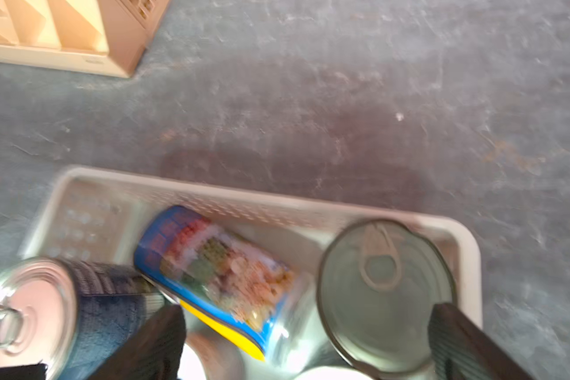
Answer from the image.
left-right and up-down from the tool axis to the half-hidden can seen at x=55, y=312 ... left: 16 centimeters / down: 8 centimeters
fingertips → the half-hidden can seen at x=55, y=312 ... 19 centimeters
